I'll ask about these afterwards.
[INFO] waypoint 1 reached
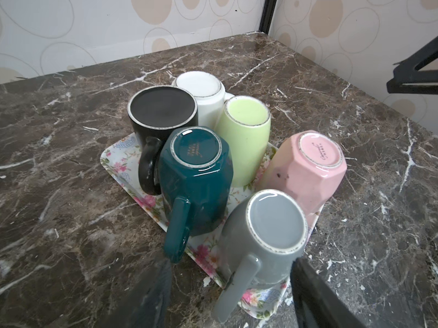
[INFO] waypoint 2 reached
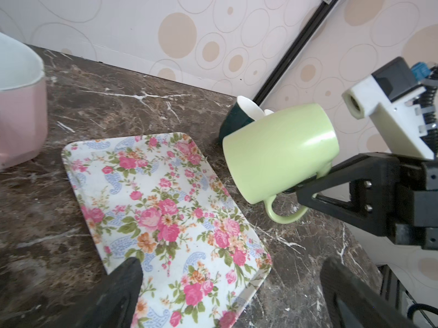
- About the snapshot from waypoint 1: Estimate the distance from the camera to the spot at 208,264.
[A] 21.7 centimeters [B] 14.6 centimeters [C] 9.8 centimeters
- [A]
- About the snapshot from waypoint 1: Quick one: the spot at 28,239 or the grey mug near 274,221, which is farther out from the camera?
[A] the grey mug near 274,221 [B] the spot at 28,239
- [B]
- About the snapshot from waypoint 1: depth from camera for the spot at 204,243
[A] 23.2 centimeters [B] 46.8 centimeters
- [A]
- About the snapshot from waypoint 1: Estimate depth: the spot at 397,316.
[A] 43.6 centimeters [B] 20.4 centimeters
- [B]
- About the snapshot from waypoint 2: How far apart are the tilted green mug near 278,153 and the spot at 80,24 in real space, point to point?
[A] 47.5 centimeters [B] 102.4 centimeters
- [A]
